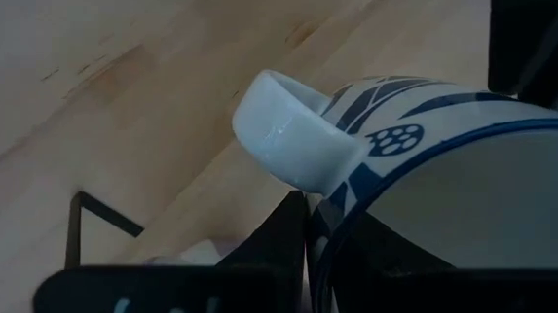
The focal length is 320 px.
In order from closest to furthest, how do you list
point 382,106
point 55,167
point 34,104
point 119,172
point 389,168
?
1. point 389,168
2. point 382,106
3. point 34,104
4. point 55,167
5. point 119,172

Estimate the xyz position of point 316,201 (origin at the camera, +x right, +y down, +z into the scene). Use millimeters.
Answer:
(10, 12, 83)

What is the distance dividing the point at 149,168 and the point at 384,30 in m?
0.233

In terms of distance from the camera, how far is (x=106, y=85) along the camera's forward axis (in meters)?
0.259

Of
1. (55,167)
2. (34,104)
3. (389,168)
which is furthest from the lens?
(55,167)

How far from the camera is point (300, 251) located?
7.2 centimetres

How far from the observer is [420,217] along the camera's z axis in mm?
105

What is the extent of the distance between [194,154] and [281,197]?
0.147 metres

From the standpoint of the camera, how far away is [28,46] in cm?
22.8

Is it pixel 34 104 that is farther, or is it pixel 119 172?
pixel 119 172

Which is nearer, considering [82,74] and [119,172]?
[82,74]

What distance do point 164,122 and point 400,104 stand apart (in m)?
0.250

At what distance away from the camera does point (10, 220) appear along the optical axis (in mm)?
259

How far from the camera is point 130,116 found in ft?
0.905

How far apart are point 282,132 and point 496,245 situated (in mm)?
82

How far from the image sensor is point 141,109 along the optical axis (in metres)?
0.279

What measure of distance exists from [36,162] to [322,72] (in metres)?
0.236

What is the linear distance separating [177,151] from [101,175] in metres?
0.068

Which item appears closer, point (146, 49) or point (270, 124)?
point (270, 124)

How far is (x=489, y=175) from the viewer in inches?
3.70

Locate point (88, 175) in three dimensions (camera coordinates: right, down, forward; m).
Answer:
(-0.165, 0.016, 0.276)

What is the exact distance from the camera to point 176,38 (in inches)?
10.73

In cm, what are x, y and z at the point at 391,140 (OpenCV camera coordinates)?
(2.6, -0.4, 7.1)
